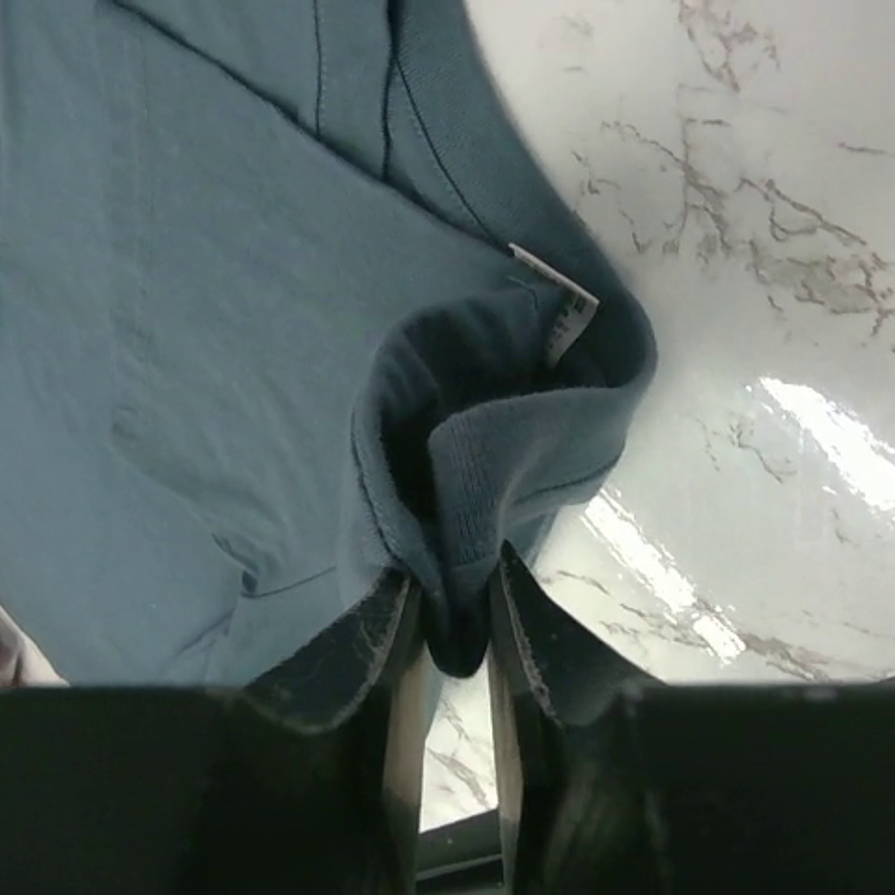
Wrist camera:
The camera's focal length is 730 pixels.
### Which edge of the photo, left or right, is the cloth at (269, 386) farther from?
right

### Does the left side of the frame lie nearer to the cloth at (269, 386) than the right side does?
yes

